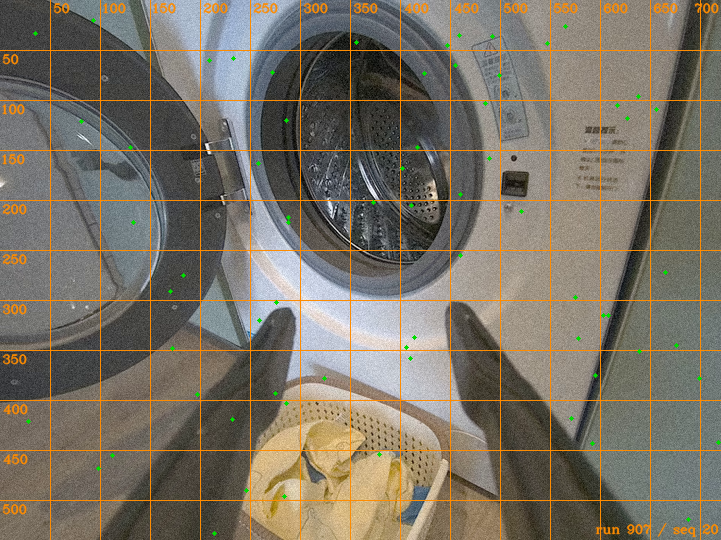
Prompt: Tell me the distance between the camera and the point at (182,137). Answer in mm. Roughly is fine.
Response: 464

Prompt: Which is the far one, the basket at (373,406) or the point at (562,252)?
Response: basket at (373,406)

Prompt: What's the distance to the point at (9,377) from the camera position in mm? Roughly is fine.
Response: 431

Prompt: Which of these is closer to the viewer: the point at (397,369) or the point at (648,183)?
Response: point at (648,183)

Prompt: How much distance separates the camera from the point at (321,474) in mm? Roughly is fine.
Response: 521

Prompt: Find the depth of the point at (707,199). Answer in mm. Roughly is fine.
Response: 229

